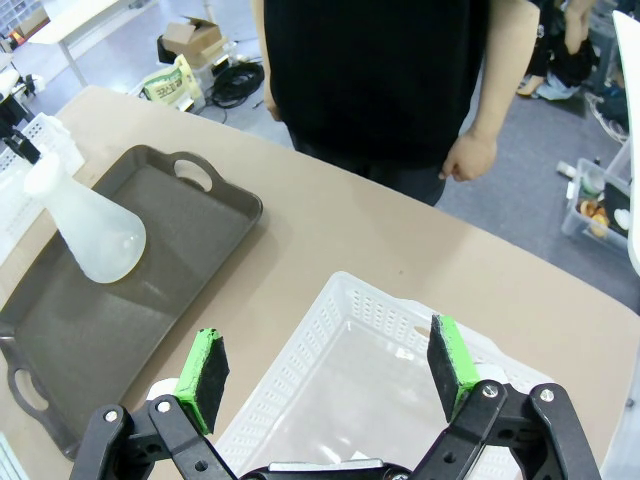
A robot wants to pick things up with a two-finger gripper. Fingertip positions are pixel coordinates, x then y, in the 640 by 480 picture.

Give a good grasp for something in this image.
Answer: [[37, 218], [82, 167]]

